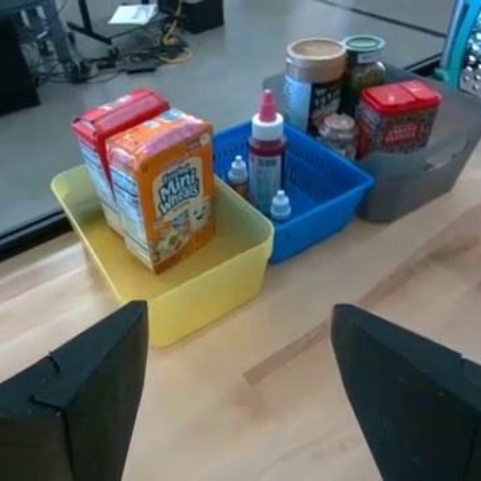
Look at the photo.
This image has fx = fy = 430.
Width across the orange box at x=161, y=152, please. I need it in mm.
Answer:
81 millimetres.
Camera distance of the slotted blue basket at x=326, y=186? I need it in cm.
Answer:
41.4 centimetres.
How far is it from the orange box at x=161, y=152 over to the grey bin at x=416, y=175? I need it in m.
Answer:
0.222 metres.
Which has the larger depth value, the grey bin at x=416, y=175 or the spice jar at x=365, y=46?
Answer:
The spice jar.
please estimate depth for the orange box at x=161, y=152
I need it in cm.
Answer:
31.0 centimetres.
